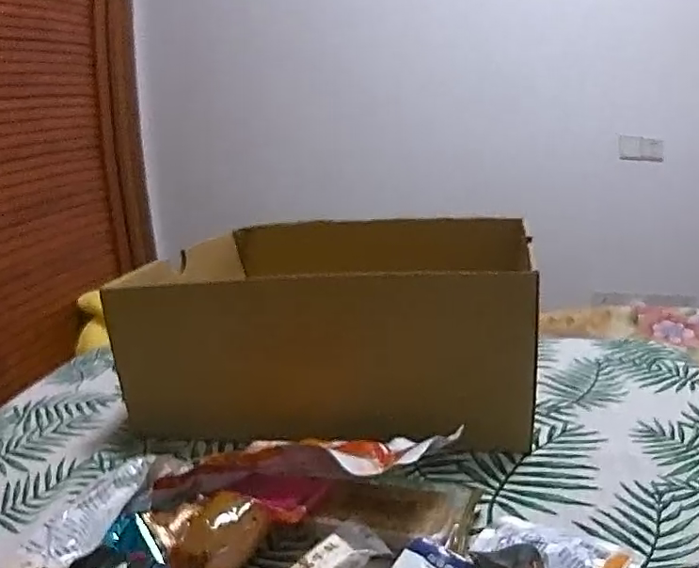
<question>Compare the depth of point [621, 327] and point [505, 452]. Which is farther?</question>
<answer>Point [621, 327] is more distant.</answer>
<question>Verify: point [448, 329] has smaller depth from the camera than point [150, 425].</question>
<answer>yes</answer>
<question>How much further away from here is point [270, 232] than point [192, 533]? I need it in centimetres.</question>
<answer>Just about 35.1 cm.</answer>
